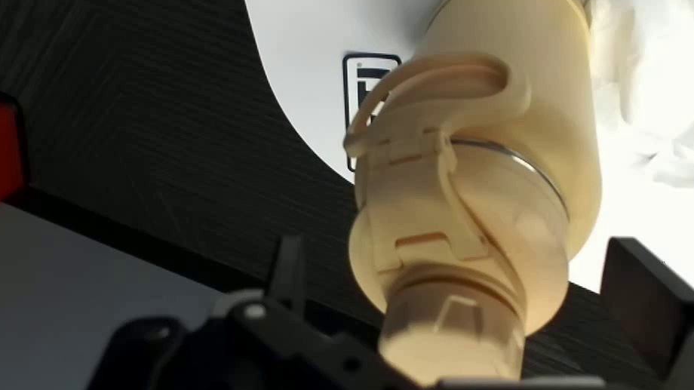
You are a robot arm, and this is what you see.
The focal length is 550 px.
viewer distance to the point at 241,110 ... 1.473 metres
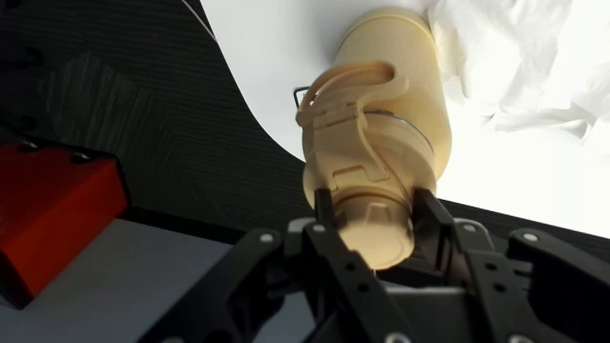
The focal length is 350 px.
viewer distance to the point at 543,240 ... 0.116 metres
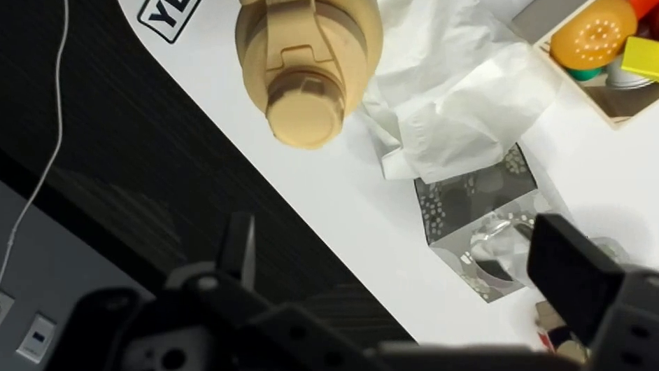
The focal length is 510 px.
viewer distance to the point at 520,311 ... 0.794 metres
